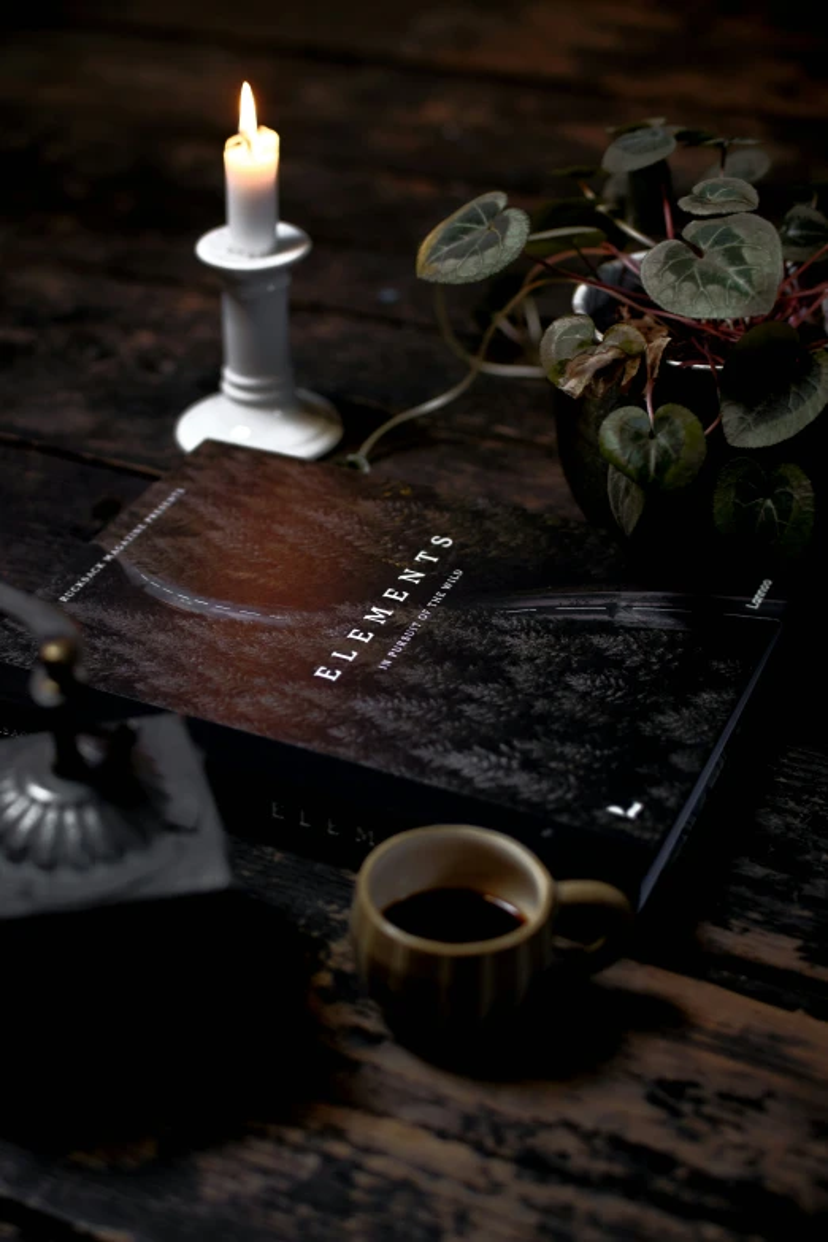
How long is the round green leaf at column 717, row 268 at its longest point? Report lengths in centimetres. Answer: 5.5
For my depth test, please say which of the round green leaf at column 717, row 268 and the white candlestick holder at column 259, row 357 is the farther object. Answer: white candlestick holder
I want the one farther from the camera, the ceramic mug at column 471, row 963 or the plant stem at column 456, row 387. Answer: plant stem
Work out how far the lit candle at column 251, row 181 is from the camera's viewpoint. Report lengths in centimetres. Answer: 96.4
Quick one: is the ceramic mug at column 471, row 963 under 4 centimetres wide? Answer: Nope
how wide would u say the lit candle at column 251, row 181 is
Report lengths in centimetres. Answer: 2.4
